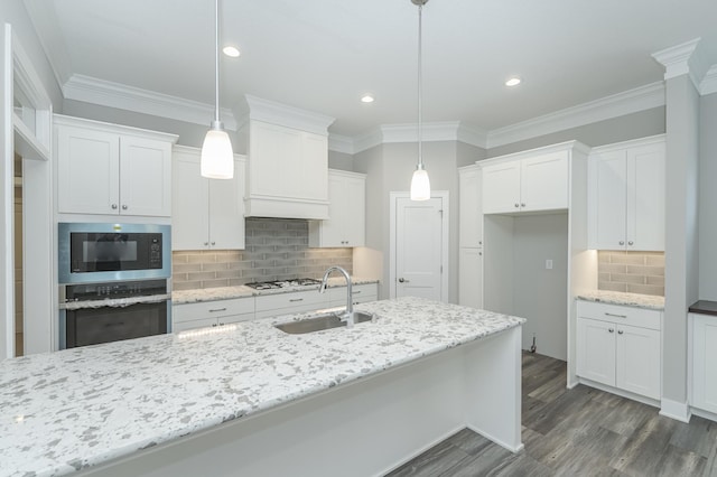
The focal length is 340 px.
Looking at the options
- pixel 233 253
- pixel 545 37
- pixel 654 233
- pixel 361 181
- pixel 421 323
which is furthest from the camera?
pixel 361 181

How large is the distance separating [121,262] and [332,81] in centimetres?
231

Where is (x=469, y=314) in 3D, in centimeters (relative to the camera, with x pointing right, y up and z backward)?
(73, -50, -223)

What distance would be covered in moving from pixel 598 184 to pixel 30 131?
4.52 m

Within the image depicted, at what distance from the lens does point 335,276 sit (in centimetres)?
449

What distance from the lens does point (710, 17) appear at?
216 centimetres

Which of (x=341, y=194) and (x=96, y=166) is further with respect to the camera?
(x=341, y=194)

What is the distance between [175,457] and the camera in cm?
125

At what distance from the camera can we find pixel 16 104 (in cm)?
200

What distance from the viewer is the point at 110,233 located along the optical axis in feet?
8.57

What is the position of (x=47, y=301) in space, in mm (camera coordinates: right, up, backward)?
(-2117, -431, -2303)

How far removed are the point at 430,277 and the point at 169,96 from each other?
341cm

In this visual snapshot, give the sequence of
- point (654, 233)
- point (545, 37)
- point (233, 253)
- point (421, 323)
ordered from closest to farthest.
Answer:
point (421, 323)
point (545, 37)
point (654, 233)
point (233, 253)

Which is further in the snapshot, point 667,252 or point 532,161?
point 532,161

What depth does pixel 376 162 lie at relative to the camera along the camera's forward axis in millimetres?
4375

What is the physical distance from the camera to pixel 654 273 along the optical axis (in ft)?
10.4

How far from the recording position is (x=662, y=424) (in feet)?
8.41

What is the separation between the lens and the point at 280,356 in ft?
4.82

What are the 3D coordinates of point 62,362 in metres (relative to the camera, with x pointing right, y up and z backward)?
(-1.23, -0.51, -1.40)

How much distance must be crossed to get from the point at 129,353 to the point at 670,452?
3298 millimetres

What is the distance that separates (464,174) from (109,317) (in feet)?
12.5

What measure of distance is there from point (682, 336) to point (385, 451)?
2456 millimetres

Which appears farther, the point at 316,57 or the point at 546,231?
the point at 546,231
